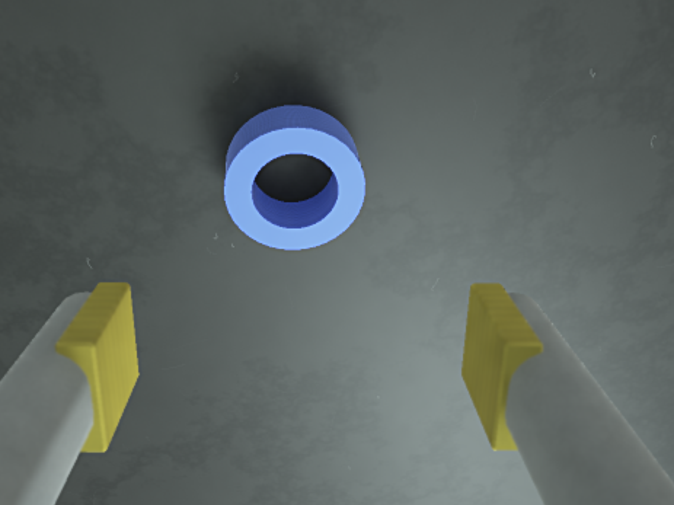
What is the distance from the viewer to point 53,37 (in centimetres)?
22.0

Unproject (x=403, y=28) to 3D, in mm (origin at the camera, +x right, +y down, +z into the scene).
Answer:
(23, -78, 232)

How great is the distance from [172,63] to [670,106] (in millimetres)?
188

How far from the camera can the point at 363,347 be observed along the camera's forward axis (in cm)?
32.0

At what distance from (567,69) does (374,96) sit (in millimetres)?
71

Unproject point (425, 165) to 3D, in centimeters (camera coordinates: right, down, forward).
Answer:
(3.5, -3.5, 26.5)

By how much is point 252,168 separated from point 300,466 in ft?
0.66

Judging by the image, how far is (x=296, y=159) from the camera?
257 mm

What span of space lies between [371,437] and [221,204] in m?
0.17

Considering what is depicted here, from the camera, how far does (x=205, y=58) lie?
230 mm

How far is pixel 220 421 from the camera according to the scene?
1.117ft

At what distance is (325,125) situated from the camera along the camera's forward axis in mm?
236

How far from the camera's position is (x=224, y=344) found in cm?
30.9

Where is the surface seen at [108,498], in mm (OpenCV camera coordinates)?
(-128, 137, 369)

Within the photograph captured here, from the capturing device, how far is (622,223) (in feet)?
0.96

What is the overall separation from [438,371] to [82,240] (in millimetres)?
181

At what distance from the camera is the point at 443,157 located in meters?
0.26
